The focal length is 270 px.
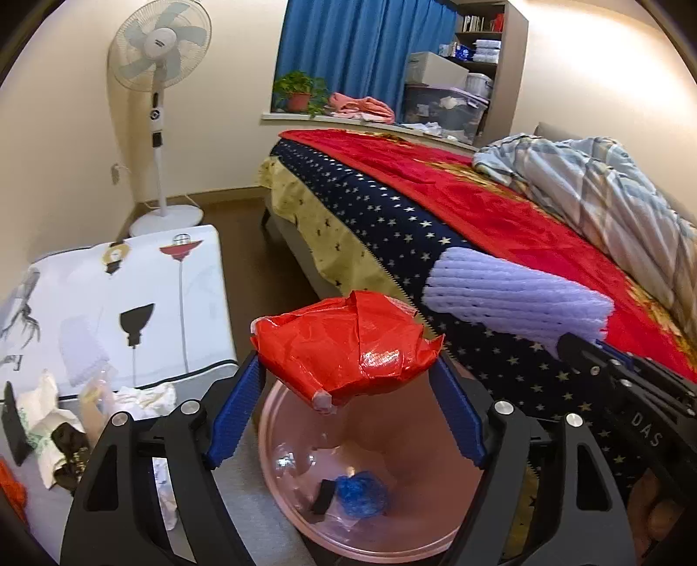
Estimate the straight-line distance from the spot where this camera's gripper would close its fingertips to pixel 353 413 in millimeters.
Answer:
312

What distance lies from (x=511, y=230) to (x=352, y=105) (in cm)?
158.3

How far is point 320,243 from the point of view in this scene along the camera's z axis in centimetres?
58.5

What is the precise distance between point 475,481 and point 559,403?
140 millimetres

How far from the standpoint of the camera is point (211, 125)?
1.074m

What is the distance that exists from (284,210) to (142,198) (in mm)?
1027

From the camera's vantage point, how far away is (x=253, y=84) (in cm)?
103.9

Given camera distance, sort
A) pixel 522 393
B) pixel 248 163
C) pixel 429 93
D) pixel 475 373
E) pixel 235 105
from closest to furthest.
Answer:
pixel 522 393
pixel 475 373
pixel 235 105
pixel 248 163
pixel 429 93

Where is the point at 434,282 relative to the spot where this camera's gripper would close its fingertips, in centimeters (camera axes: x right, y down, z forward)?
(6.7, -3.6, 7.1)

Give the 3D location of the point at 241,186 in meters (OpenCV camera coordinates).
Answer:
(-0.610, -0.561, 1.382)

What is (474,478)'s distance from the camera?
0.232 meters

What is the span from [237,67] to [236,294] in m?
1.145

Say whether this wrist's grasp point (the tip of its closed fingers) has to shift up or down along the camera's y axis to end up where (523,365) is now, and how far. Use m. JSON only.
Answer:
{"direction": "down", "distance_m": 0.045}

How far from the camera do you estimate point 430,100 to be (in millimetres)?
1805

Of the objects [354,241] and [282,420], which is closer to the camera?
[282,420]

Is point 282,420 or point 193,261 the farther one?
point 193,261

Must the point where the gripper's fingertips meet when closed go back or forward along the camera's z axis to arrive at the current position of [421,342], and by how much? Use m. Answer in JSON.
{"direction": "back", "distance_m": 0.021}

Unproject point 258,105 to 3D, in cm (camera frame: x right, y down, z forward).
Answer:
(-47.4, -94.7, 113.4)

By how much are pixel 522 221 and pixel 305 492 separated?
563 mm

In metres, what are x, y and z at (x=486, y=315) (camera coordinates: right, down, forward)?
(0.097, 0.022, 0.170)

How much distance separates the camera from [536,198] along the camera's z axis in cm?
58.8

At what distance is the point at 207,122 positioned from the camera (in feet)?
3.449

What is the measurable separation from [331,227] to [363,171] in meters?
0.127

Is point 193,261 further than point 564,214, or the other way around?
point 564,214

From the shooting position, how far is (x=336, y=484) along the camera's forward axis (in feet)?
1.214

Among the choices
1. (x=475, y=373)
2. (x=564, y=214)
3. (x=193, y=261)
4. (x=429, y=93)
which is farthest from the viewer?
(x=429, y=93)

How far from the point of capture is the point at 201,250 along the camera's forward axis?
1.261 feet
